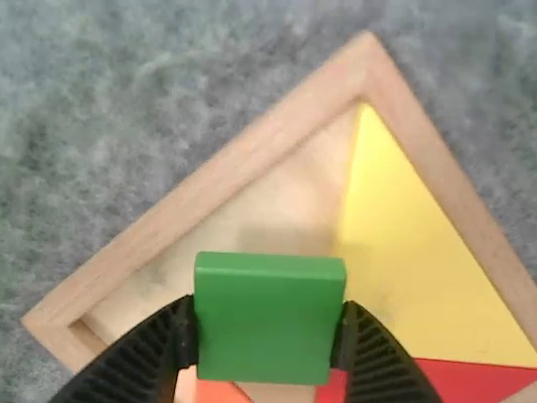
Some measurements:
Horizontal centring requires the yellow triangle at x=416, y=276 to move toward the left.
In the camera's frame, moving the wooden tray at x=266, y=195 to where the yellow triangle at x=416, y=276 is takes 45 millimetres to the right, 24 millimetres down and 3 millimetres forward.
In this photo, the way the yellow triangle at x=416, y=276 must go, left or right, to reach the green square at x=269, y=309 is left.
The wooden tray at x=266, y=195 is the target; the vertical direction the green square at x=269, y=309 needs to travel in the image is up.
